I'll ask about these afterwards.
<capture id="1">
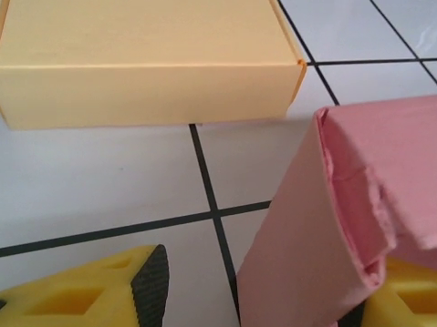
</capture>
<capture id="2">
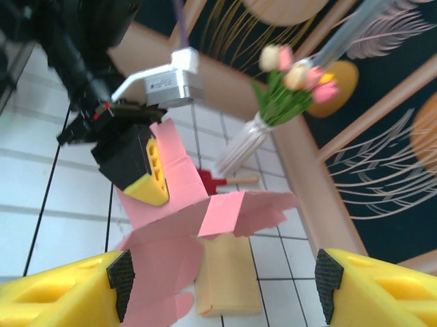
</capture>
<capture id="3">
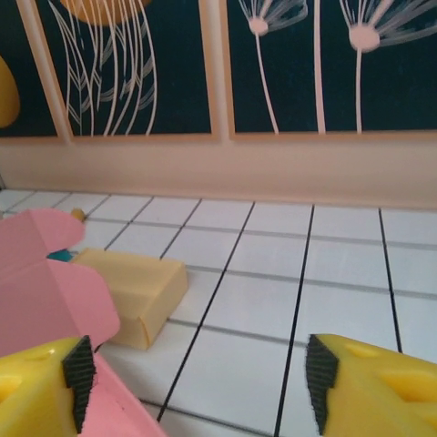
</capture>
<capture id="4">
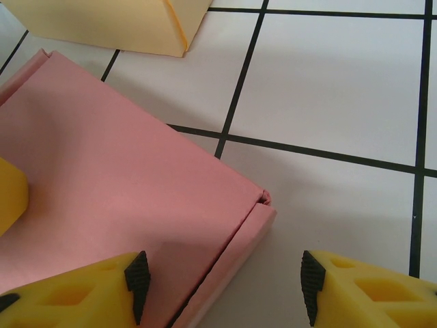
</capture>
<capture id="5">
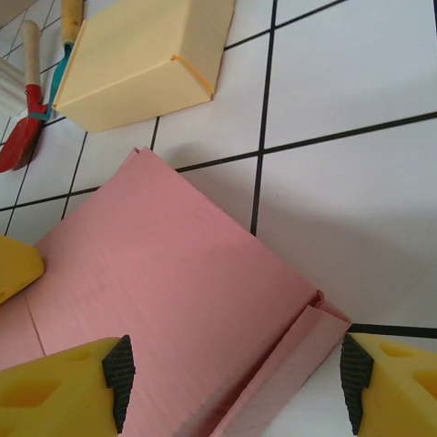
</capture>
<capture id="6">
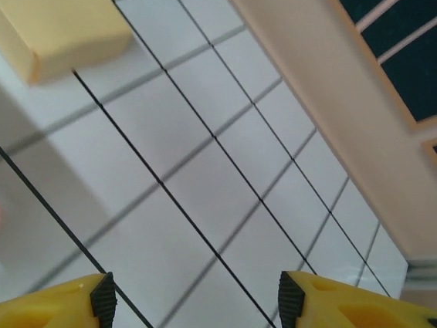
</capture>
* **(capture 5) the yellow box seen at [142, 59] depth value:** 25 cm
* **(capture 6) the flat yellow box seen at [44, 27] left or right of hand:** left
